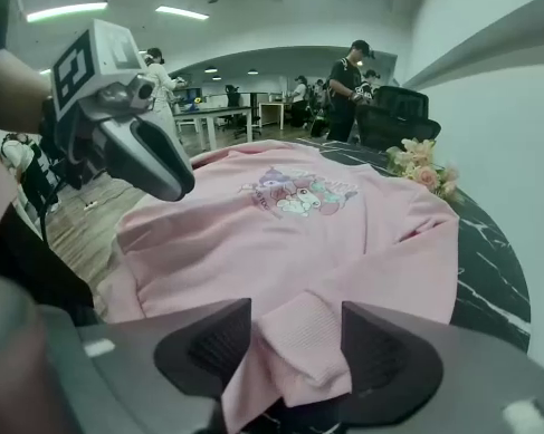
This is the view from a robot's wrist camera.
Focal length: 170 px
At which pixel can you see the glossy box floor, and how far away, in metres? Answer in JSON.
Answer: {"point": null, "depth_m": null}
